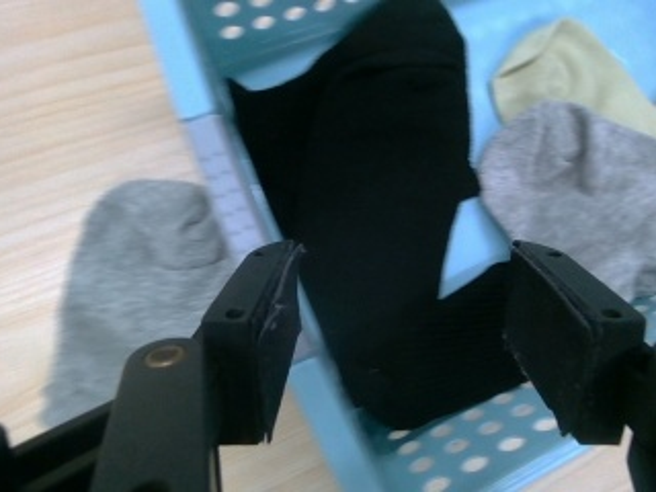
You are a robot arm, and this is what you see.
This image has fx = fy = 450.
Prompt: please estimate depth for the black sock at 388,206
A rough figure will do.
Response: 21 cm.

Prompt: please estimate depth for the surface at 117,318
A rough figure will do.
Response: 19 cm.

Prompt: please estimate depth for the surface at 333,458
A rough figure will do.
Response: 13 cm.

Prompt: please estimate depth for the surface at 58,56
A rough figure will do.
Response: 21 cm.

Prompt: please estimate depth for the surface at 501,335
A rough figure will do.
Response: 21 cm.

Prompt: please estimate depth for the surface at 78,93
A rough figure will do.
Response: 21 cm.

